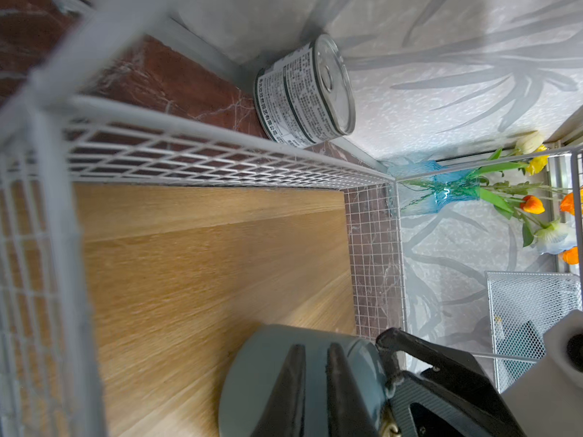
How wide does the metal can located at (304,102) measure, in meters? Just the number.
0.090

